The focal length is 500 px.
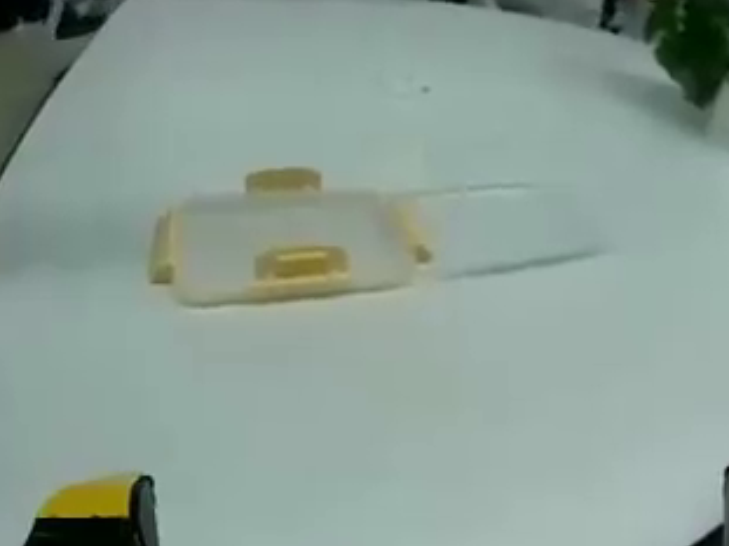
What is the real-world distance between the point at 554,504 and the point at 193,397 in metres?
0.212

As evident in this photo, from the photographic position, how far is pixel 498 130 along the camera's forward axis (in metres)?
0.577

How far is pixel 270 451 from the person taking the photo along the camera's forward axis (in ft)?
0.831

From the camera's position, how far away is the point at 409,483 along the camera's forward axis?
0.247 meters

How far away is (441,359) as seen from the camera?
0.311m

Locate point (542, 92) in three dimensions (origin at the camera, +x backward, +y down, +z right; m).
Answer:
(-0.714, -0.286, 0.276)

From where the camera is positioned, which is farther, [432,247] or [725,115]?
[725,115]

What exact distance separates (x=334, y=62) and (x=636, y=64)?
32.40 inches

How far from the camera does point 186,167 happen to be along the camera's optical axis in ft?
1.442

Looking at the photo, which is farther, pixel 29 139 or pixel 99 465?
pixel 29 139

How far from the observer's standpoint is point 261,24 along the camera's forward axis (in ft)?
2.628

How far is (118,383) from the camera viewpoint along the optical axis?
269 mm

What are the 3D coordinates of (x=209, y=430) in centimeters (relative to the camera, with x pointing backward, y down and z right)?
(-25.7, 8.6, -8.7)

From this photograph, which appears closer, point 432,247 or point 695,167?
point 432,247

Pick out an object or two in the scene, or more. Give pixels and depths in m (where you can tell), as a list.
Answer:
- white table [451, 458]: 0.260 m
- clear plastic food container [291, 247]

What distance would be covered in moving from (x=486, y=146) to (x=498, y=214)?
0.434ft

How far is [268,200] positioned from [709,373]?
0.378 metres

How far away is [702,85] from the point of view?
0.685 meters
